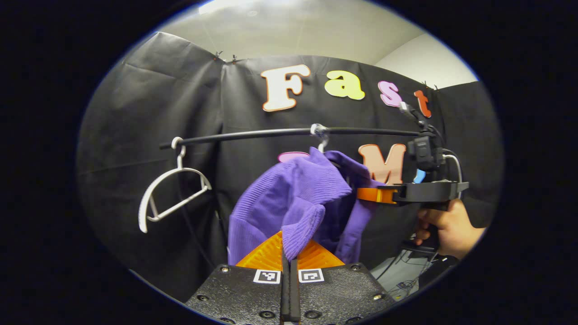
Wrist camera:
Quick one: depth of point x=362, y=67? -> 62.2 centimeters
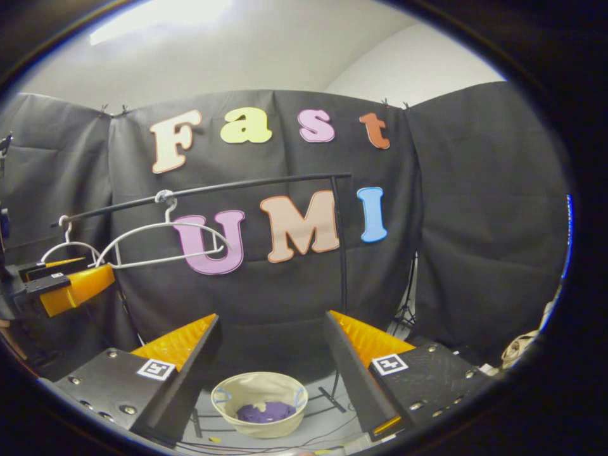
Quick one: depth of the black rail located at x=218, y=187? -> 46.5 centimeters
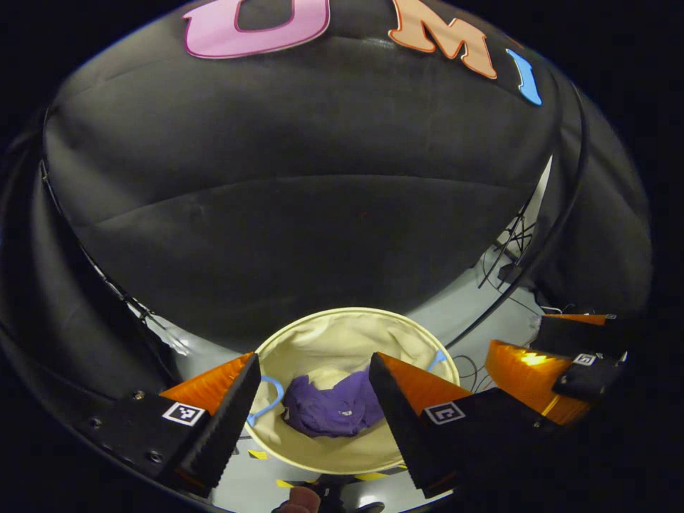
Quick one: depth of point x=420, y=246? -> 58.0 centimeters
